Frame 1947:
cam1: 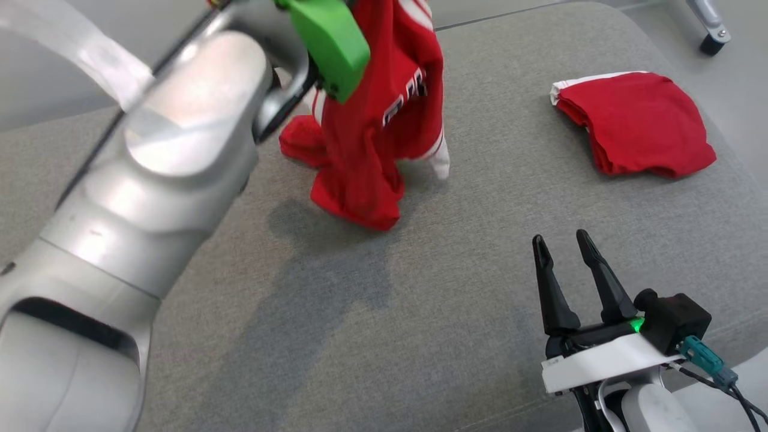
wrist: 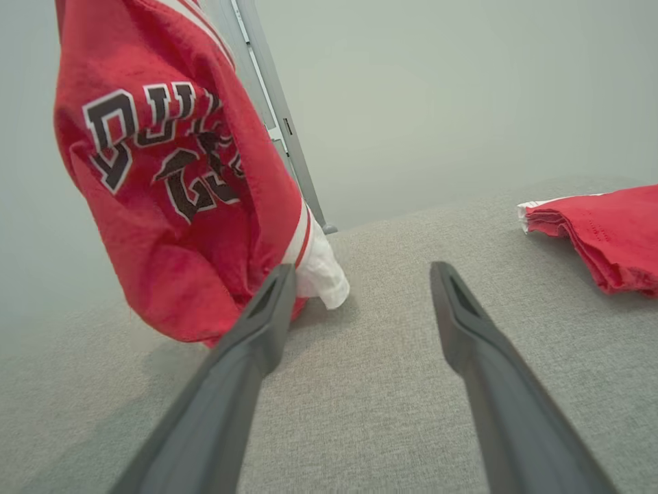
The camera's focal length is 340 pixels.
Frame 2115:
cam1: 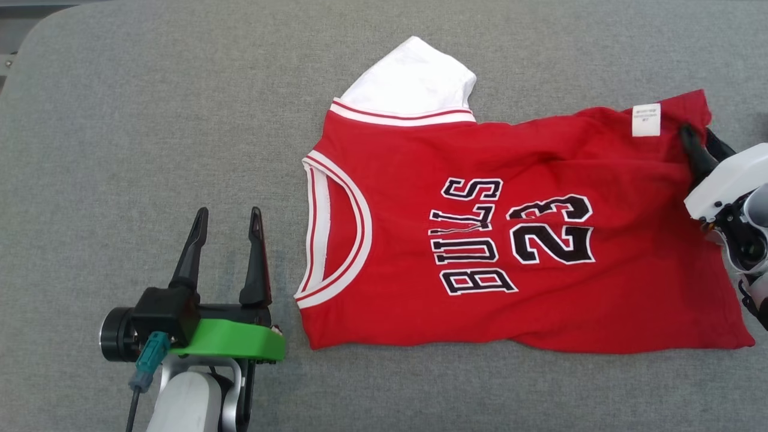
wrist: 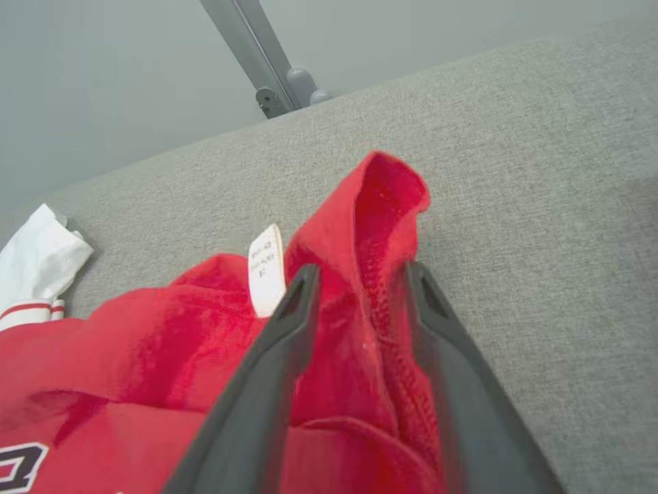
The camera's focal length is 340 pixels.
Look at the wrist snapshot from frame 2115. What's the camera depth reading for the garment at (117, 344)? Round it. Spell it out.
fifteen centimetres
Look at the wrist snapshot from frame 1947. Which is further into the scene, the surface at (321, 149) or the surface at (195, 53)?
the surface at (321, 149)
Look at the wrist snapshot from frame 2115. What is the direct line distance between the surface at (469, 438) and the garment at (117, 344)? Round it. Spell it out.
fifteen centimetres
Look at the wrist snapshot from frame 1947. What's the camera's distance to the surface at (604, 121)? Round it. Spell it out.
seventy centimetres
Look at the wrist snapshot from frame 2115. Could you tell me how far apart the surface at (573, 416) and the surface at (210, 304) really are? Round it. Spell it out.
fifteen centimetres
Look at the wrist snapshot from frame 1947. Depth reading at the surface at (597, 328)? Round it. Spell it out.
twenty-two centimetres
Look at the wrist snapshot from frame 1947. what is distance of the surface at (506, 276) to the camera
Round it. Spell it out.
thirty centimetres
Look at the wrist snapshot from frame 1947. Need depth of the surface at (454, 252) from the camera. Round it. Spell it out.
thirty-five centimetres
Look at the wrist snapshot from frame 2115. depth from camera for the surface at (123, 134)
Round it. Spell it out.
sixty-five centimetres
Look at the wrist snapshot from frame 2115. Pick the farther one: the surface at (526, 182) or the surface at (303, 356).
the surface at (526, 182)
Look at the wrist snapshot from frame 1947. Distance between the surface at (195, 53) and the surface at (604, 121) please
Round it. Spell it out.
eighty-seven centimetres
